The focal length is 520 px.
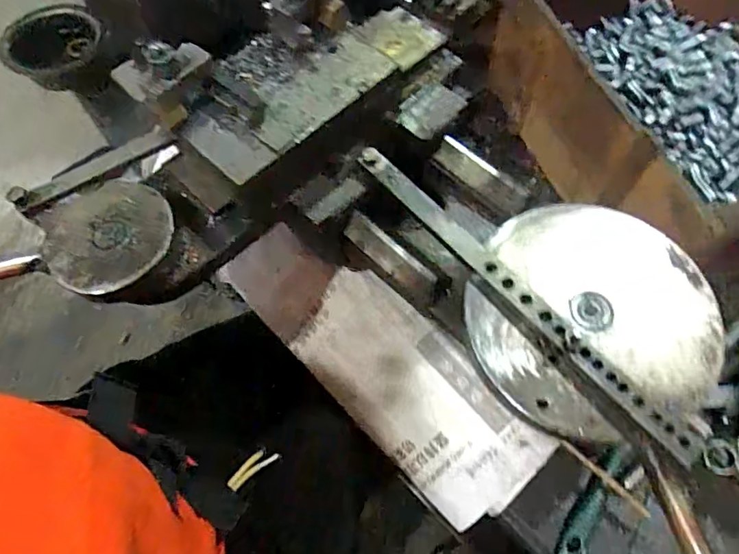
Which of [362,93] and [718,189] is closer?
[362,93]

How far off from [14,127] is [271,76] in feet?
3.333

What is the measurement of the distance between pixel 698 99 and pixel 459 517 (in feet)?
1.520

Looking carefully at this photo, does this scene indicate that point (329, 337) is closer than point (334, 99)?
No

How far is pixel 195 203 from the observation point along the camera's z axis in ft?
1.480

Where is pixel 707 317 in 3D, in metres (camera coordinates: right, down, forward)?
(0.255, 0.030, 0.392)

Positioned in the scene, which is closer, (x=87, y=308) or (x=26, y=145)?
(x=26, y=145)

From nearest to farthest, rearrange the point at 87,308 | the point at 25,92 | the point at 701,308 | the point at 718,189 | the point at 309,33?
the point at 701,308 < the point at 309,33 < the point at 718,189 < the point at 25,92 < the point at 87,308

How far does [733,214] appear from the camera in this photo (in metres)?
0.428

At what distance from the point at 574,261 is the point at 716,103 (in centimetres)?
25.3

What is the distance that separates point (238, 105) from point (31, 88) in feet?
3.150

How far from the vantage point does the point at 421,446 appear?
0.491 meters

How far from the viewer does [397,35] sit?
52.7 cm

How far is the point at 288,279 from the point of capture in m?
0.551

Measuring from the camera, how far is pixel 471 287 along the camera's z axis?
1.329 feet

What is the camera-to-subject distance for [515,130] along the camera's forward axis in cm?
63.2

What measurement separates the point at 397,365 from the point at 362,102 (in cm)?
24.6

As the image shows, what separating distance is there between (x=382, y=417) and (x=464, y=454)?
85 millimetres

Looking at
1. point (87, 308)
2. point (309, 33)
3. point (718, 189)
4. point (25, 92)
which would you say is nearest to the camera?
point (309, 33)

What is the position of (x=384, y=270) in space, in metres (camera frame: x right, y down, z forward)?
(0.013, -0.006, 0.455)

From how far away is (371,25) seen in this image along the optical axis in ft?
1.800

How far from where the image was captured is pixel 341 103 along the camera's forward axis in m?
0.432

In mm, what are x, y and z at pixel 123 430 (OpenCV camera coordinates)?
(-186, 116, 393)
